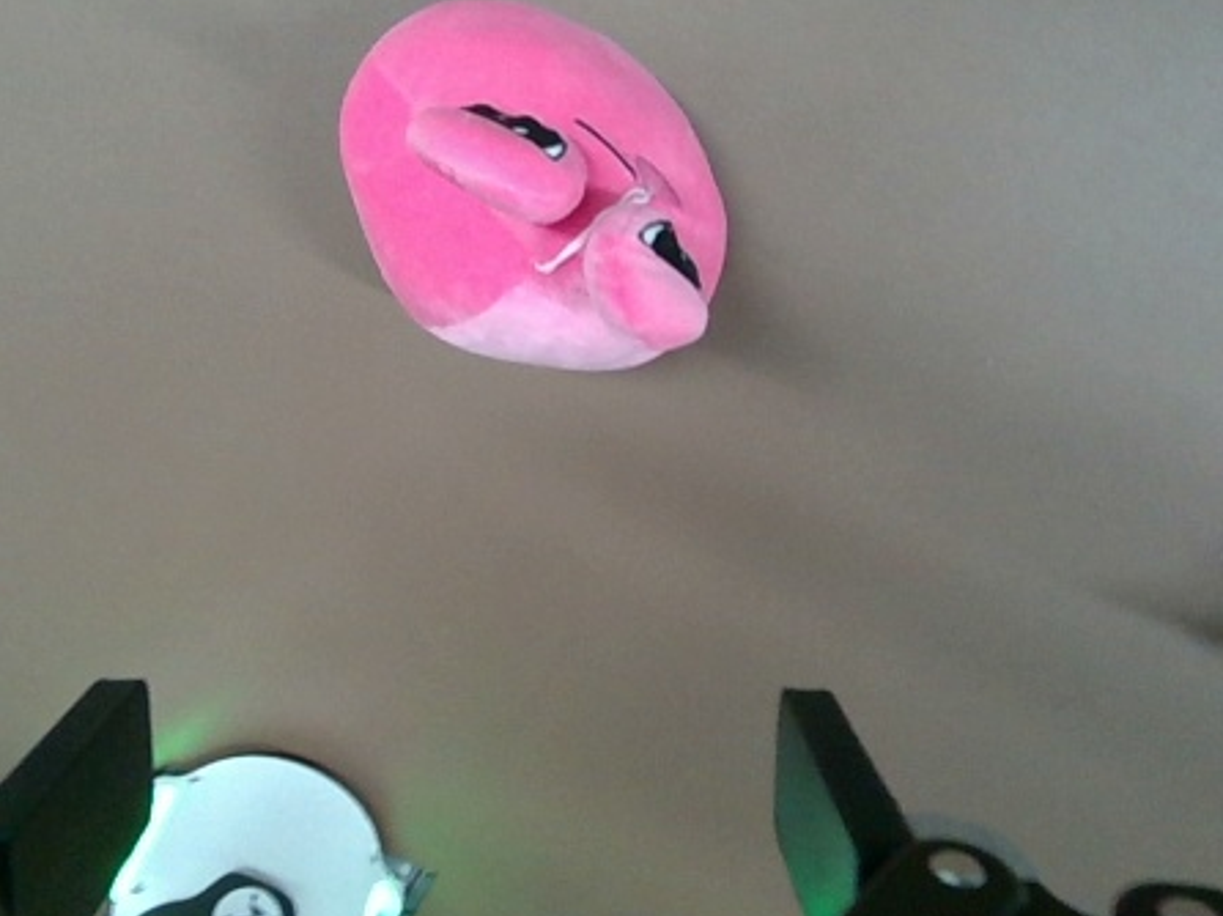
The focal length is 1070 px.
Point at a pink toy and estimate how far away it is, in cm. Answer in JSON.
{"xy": [533, 187], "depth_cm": 35.4}
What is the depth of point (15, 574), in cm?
63.7
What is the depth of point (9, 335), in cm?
59.1
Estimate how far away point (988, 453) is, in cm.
56.8
